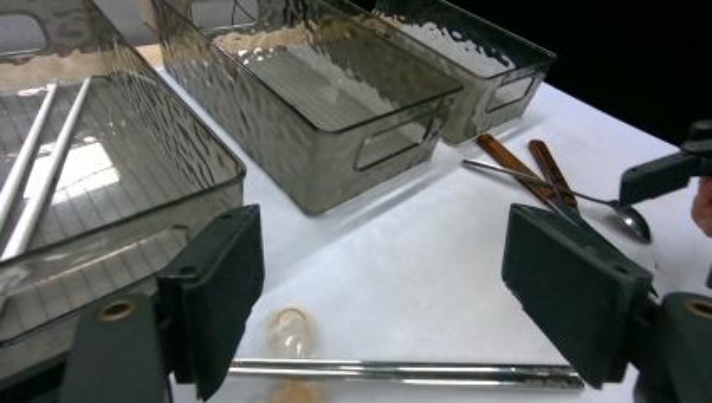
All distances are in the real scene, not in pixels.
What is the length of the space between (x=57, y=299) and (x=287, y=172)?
0.493 ft

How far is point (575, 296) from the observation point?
75mm

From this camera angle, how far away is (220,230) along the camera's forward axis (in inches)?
3.31

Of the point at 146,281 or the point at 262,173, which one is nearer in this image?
the point at 146,281

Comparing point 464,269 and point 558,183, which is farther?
point 558,183

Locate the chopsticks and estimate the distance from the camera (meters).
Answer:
(402, 373), 0.198 meters

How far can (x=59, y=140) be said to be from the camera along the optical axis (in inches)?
10.44

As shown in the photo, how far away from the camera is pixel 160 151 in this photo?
28.4 centimetres

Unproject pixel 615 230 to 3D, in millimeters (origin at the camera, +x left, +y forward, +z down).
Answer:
(-234, 326, 26)

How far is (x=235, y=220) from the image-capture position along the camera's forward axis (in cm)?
8.9

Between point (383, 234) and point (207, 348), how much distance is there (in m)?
0.209

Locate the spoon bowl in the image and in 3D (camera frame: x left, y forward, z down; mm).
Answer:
(289, 333), at (37, 205, 74)

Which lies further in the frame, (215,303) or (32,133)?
(32,133)

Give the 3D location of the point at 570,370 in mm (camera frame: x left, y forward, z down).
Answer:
(-125, 211, 98)

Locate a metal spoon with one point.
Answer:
(622, 214)

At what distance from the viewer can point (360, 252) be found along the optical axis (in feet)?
0.840

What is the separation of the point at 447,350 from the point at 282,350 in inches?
3.79

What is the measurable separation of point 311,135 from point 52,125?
8.64 inches

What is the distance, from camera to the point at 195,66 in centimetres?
31.5

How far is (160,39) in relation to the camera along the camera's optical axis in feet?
1.158
